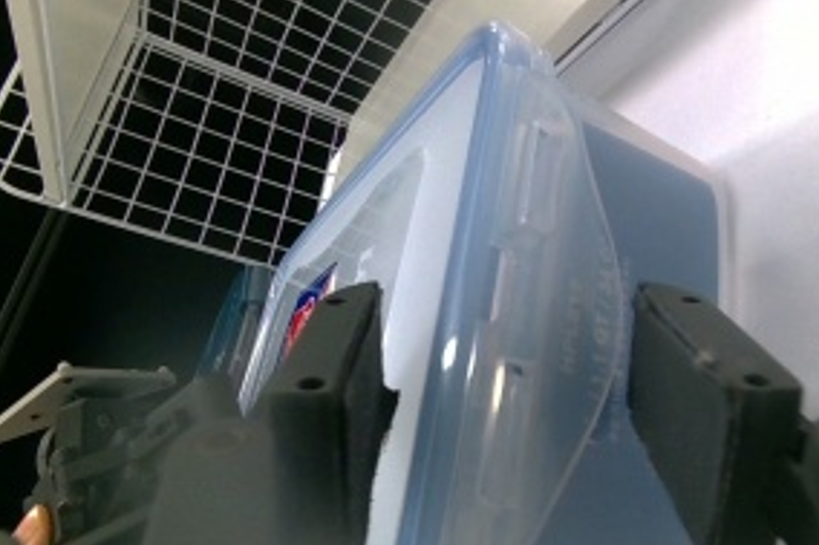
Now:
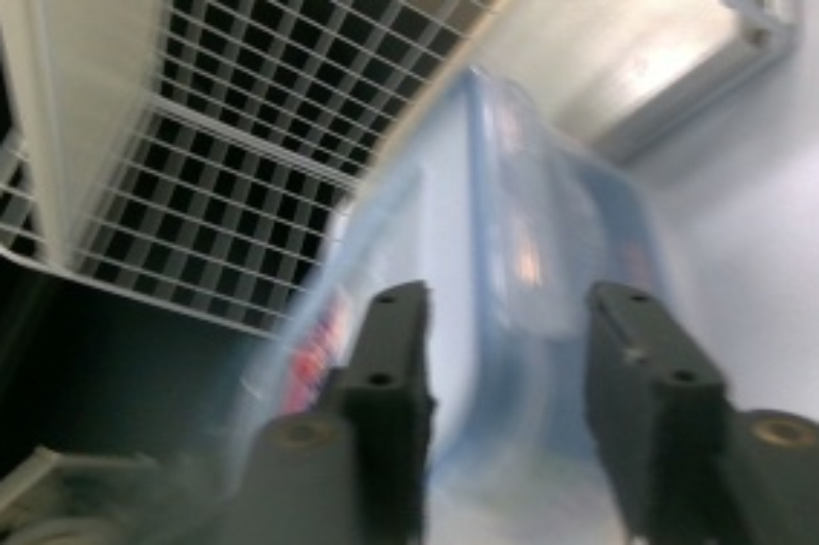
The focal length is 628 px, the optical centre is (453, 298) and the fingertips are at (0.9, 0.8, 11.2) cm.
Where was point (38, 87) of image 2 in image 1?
[35, 27]
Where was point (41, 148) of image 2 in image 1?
[37, 85]
